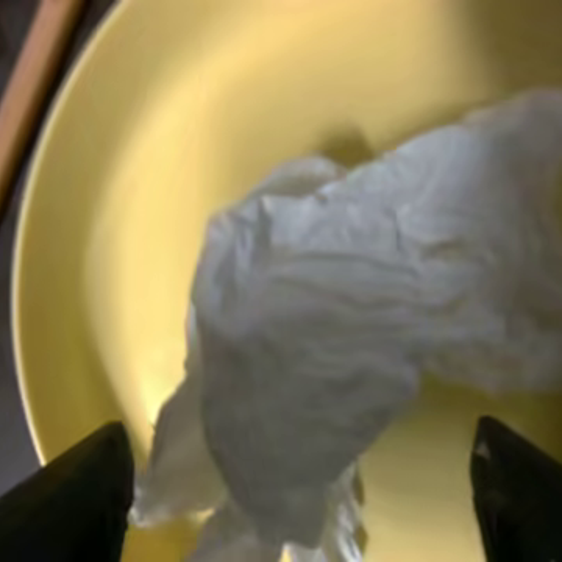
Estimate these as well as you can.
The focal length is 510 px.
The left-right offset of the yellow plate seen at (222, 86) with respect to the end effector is 0.6 inches left.
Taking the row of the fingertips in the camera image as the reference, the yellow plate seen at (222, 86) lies above it.
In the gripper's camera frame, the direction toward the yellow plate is up.
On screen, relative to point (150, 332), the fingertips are lower.
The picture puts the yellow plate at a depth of 4.6 inches.
